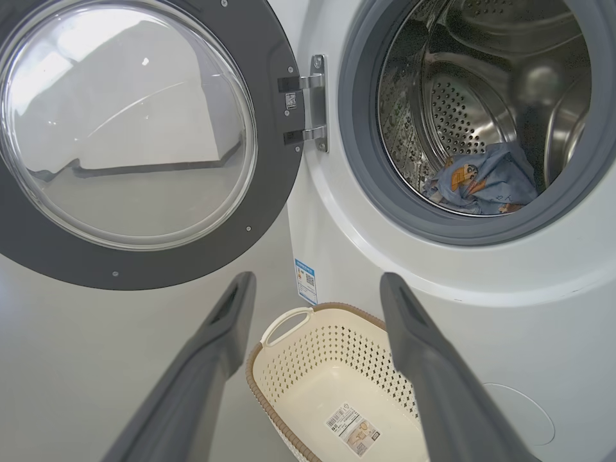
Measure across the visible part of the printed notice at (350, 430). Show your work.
True size ≈ 4.8 cm
Edge pixels: (342, 440), (363, 417)
Size in the image = √((363 − 342)² + (440 − 417)²) = 31 px
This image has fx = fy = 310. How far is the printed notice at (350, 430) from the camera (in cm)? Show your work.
Distance = focal length × true size ÷ size in the image = 310 × 4.8 ÷ 31 = 48.0 cm
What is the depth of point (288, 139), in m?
0.463
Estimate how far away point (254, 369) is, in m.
0.465
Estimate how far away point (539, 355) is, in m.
0.354
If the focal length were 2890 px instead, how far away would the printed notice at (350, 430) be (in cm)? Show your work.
Distance = focal length × true size ÷ size in the image = 2890 × 4.8 ÷ 31 = 447.5 cm
